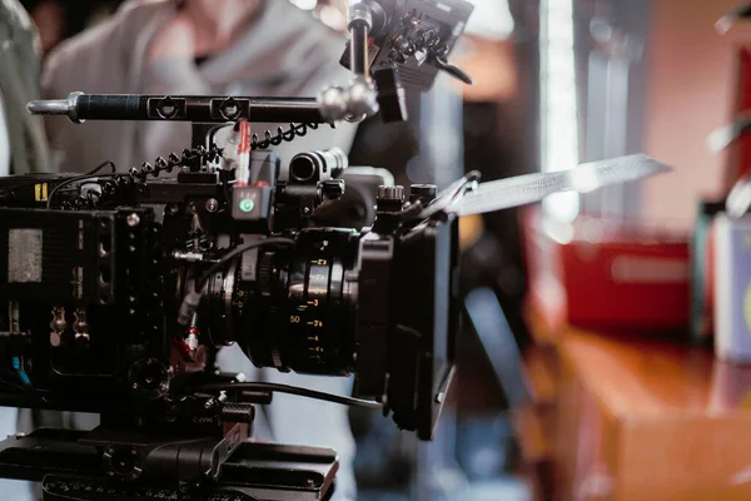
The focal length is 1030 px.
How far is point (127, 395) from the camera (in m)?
0.772
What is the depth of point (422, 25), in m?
0.760
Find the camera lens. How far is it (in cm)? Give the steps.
Location: (302, 306)
Edges: (279, 368), (328, 229)
Size in the image = √((328 − 279)² + (368 − 229)²) = 147 px
Real size ≈ 10.8 cm
Depth = focal length × real size / size in the image = 1030 × 10.8 / 147 = 75.7 cm
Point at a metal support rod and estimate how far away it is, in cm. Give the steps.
Location: (180, 108)
Edges: (28, 105), (318, 110)
Size in the image = √((318 − 28)² + (110 − 105)²) = 290 px
Real size ≈ 21.2 cm
Depth = focal length × real size / size in the image = 1030 × 21.2 / 290 = 75.3 cm
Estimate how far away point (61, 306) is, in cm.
75.3
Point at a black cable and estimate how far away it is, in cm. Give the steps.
Location: (293, 392)
Edges: (198, 387), (381, 405)
Size in the image = √((381 − 198)² + (405 − 387)²) = 184 px
Real size ≈ 13.9 cm
Depth = focal length × real size / size in the image = 1030 × 13.9 / 184 = 77.8 cm
